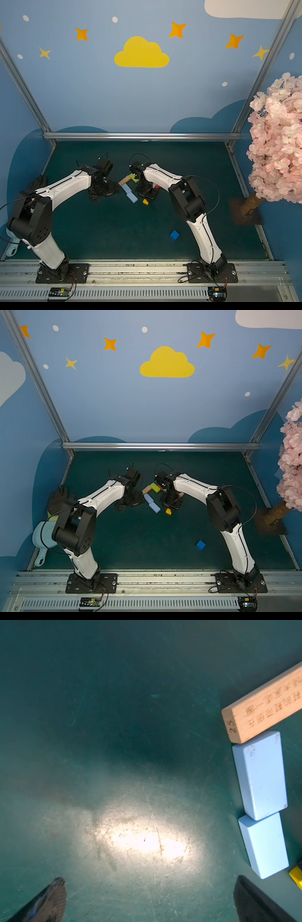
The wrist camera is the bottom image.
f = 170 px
**Question:** Shift needed to aim at the light blue blocks near (260, 774), excluding any forward motion, in centimeters? Use signs: + is right and down.
**Answer:** [8.1, -3.2]

**Question:** How much more must the gripper move forward for its fingers to be level with the light blue blocks near (260, 774), in centimeters?
**Answer:** 5.1

